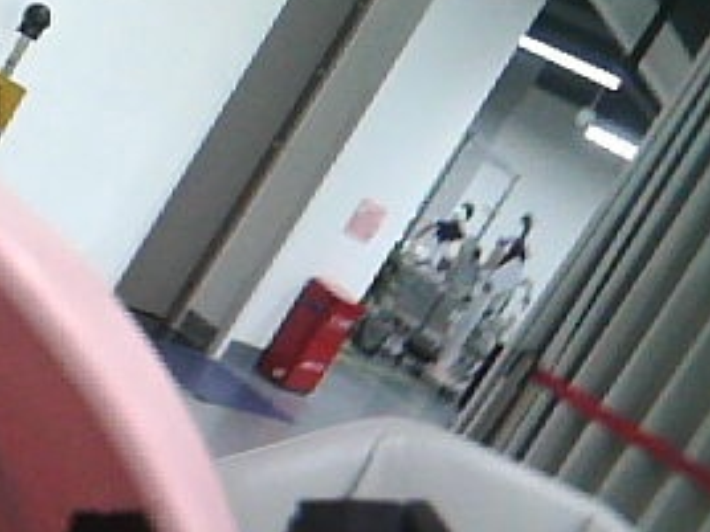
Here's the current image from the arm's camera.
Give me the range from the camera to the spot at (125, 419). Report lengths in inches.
3.5
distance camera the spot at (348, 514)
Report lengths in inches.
4.4
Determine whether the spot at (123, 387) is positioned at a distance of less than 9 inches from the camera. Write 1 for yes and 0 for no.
1
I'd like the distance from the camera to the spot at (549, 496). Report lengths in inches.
39.2
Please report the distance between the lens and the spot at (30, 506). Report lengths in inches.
5.6
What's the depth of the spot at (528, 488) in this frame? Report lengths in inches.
39.2
